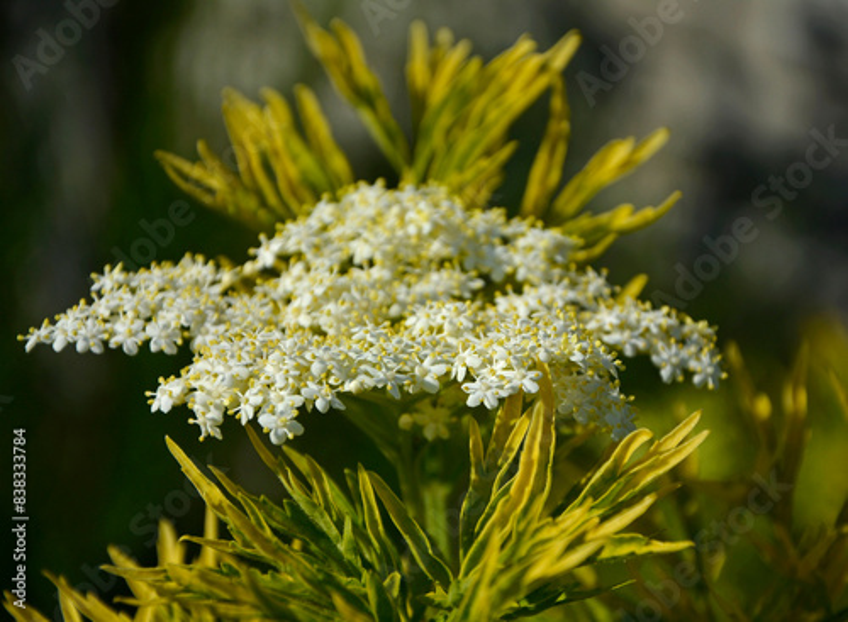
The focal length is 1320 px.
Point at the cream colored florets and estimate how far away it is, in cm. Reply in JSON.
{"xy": [389, 317], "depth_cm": 30.4}
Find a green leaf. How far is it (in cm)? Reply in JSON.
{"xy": [411, 533], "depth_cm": 27.5}
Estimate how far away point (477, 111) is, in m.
0.36
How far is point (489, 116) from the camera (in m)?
0.36
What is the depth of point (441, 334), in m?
0.28
